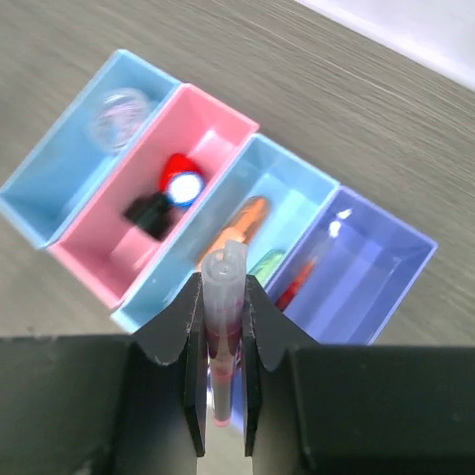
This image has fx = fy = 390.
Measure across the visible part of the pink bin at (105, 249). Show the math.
True size ≈ 16.8 cm
Edge pixels: (81, 281), (224, 105)
Apparent size = √((224 - 81)² + (281 - 105)²) = 227 px
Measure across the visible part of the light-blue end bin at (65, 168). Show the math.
True size ≈ 16.8 cm
Edge pixels: (15, 227), (154, 66)
Apparent size = √((154 - 15)² + (227 - 66)²) = 213 px
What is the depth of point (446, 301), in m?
0.302
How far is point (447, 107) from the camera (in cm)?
33.8
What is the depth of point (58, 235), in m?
0.291
